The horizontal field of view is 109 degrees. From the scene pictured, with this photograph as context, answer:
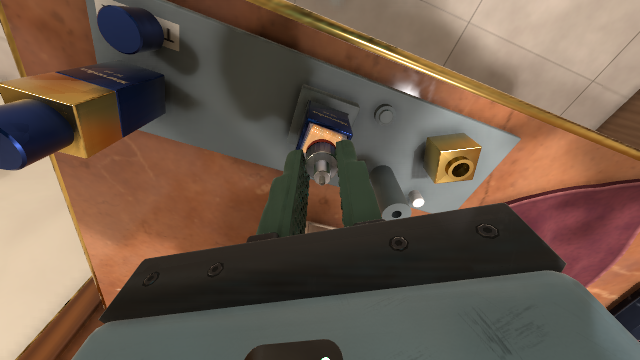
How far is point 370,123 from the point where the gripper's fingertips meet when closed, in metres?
0.082

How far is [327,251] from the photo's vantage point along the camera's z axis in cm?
6.1

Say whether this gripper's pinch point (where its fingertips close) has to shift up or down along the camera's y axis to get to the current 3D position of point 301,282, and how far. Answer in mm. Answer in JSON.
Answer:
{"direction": "down", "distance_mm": 39}

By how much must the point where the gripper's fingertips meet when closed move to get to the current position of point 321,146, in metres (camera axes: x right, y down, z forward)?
(0.000, -0.006, -0.010)

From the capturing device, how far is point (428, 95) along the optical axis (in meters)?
0.207

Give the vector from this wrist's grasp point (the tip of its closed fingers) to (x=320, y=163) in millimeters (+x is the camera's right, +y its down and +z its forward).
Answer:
(-1, 5, -16)

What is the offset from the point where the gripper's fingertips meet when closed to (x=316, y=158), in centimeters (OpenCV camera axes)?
(-0.4, 0.1, -1.3)

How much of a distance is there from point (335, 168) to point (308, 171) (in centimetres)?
1.7

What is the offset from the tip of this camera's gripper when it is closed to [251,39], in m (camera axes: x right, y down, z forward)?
(-0.053, -0.091, 0.021)

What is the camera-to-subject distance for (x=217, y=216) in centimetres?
29.2

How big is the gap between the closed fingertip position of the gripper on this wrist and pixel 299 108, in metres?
0.060

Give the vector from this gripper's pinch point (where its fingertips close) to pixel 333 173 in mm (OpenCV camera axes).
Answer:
(7, 10, -7)

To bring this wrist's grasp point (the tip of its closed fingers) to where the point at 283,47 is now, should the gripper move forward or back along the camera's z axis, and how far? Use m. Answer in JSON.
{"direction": "forward", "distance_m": 0.025}

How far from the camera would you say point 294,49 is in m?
0.188

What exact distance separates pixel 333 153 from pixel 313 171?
17 millimetres

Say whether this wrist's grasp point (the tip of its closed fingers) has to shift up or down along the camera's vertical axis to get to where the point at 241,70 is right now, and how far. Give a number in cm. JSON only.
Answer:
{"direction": "up", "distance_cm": 7.4}

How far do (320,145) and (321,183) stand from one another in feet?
0.093

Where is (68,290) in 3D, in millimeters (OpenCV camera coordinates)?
(-517, 227, 475)

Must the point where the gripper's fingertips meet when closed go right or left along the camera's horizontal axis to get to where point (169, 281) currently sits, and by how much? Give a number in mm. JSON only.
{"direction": "left", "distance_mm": 44}

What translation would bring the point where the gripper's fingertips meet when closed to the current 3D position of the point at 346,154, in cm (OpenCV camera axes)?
(1.3, 0.0, -2.5)
